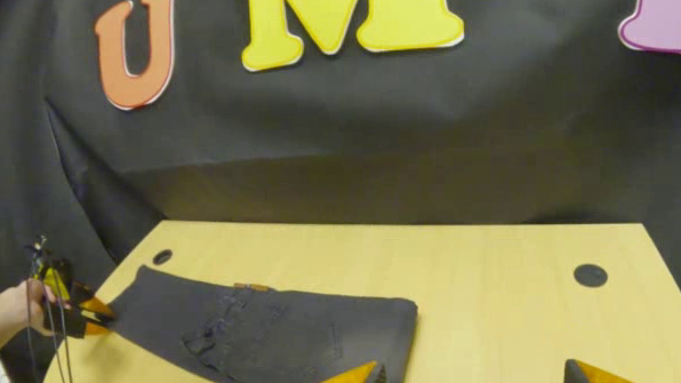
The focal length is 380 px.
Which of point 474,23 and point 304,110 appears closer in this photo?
point 474,23

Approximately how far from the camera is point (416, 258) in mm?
597

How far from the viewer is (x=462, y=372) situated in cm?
37.4

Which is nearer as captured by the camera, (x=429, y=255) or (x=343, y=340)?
(x=343, y=340)

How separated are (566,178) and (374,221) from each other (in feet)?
1.203

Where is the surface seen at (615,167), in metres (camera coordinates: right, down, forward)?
(0.426, -0.054, 0.459)

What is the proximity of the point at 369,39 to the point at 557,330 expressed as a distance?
53.0cm

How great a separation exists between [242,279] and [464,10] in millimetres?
618

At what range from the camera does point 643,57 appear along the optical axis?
344 mm

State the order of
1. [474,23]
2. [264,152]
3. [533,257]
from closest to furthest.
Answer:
[474,23] < [533,257] < [264,152]

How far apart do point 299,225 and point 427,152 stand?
0.345m

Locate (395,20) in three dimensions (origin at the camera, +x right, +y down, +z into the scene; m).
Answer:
(0.057, -0.273, 0.464)

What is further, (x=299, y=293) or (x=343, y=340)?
(x=299, y=293)

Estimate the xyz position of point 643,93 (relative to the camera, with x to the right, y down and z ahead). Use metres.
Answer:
(0.411, -0.178, 0.372)

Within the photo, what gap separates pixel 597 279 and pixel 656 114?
30.9 centimetres

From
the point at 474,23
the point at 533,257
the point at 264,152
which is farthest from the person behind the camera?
the point at 264,152

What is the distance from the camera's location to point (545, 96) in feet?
1.438

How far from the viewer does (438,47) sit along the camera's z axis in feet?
1.515

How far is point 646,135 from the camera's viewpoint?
15.94 inches

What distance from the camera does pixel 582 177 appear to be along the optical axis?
0.494 m

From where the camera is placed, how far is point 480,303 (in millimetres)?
466

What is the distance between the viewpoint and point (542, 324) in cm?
39.8

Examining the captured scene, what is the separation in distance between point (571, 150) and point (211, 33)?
651 millimetres
